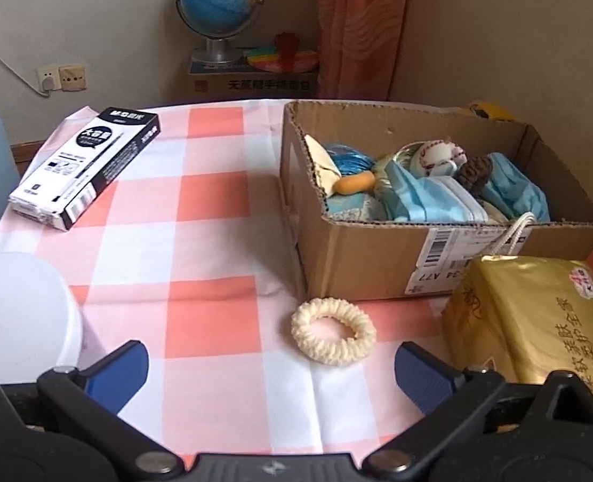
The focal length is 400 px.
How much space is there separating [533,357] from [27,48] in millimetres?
1402

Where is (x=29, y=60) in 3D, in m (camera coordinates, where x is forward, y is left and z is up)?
(0.964, 0.845, 0.592)

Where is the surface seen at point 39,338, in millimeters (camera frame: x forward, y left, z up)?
(137, 107, -40)

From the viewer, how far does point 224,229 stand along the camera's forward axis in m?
0.285

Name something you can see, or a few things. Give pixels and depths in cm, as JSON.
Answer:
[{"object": "pink-and-white checked tablecloth", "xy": [214, 245], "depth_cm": 27.4}, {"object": "cardboard box", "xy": [358, 255], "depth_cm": 21.0}, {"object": "cream scrunchie", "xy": [333, 331], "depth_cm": 22.7}, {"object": "small baseball", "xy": [438, 155], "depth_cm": 28.5}, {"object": "gold tissue pack", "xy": [545, 325], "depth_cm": 16.9}, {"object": "black-and-white pen box", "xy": [86, 159], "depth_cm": 30.5}]

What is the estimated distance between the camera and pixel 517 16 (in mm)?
421

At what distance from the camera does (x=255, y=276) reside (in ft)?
0.843

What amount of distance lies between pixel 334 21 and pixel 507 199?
2.127 feet

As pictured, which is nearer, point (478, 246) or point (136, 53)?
point (478, 246)

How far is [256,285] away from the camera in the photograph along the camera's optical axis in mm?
252

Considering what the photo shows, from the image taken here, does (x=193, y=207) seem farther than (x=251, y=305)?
Yes

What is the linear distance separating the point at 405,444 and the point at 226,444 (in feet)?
0.466

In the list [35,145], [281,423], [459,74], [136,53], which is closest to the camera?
[281,423]

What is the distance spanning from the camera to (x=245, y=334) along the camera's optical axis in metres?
0.226

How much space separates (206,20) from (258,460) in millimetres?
1024

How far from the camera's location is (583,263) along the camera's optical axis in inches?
8.23

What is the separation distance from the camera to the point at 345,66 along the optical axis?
79.2 cm

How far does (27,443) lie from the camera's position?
53mm
